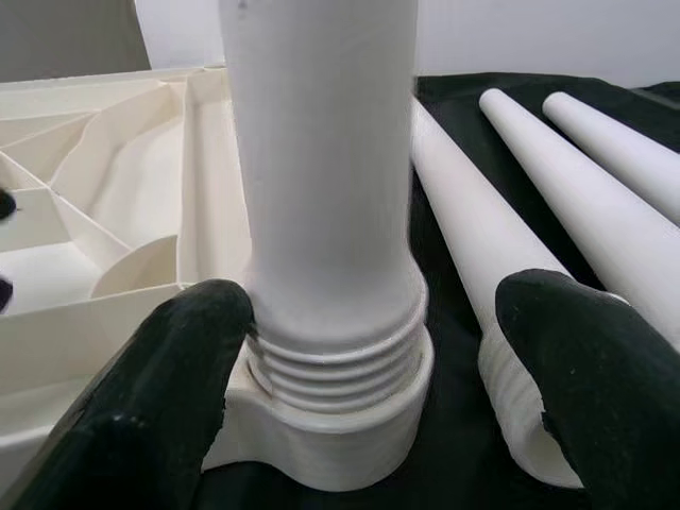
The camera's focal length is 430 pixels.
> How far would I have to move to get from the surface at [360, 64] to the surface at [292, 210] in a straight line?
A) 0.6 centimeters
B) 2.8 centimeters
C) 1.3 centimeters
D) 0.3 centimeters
B
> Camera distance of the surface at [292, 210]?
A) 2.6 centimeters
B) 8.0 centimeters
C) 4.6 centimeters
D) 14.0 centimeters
B
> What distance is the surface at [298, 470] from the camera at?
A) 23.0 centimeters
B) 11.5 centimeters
B
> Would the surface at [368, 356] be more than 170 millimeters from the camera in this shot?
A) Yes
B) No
B
